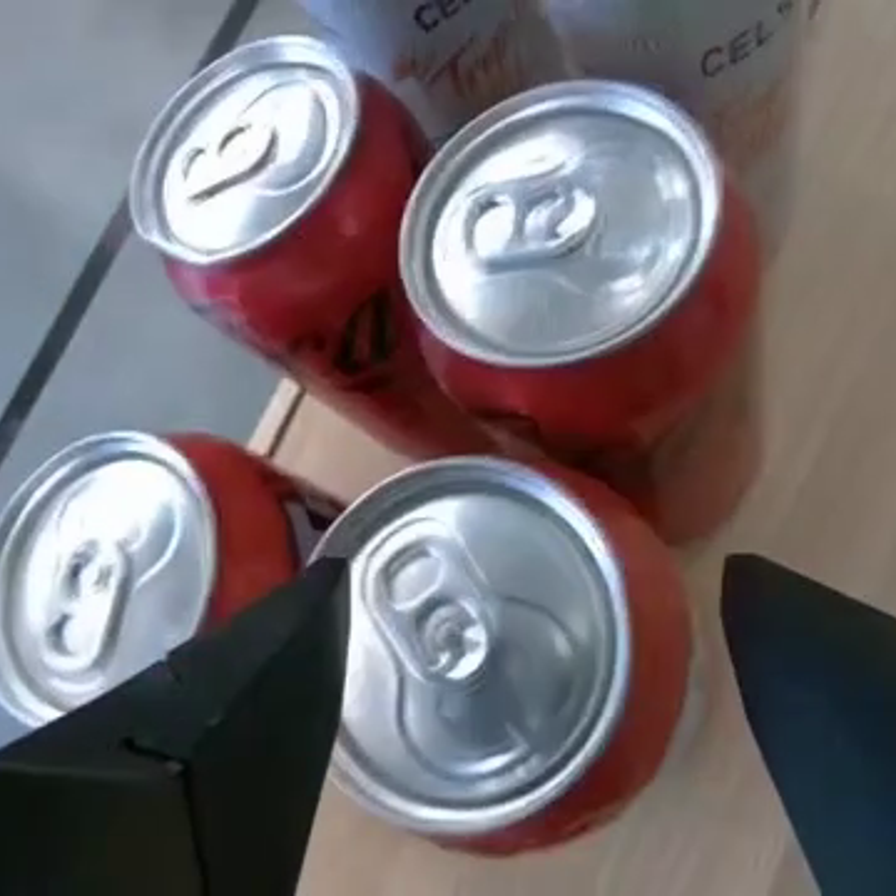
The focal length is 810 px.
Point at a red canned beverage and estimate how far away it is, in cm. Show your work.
Pixel: (578, 247)
Edges: (518, 436), (707, 143)
Apparent size = √((707 - 518)² + (436 - 143)²) = 349 px
Real size ≈ 5.7 cm
Depth = focal length × real size / apparent size = 810 × 5.7 / 349 = 13.2 cm
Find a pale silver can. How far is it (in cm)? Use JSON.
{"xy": [456, 53], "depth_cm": 20.4}
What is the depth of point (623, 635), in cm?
10.5
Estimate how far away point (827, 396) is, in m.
0.231
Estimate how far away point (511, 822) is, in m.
0.106
